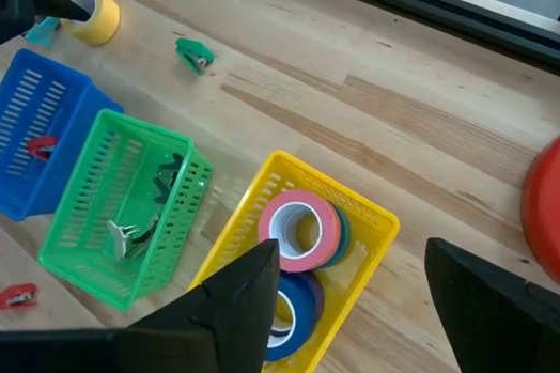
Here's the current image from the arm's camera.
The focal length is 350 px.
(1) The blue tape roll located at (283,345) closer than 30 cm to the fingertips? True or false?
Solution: true
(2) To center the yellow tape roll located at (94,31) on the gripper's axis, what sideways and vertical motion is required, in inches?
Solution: 10.9 in to the left; 3.6 in up
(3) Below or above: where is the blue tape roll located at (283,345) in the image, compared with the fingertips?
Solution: below
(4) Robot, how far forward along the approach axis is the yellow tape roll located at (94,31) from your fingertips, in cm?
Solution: ~33.9 cm
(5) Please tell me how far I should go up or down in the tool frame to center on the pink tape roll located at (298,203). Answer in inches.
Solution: 1.7 in down
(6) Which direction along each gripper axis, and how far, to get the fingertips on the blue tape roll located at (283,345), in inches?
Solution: 1.6 in to the left; 5.2 in down; 3.8 in forward
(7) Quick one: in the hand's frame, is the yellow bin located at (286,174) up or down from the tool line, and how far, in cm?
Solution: 3.2 cm down
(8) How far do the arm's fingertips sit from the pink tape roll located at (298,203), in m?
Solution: ~0.155 m
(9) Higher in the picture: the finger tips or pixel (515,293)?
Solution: the finger tips
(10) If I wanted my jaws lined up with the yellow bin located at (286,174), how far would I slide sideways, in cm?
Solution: 4.3 cm to the left
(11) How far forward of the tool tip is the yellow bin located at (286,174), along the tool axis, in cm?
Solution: ~18.2 cm
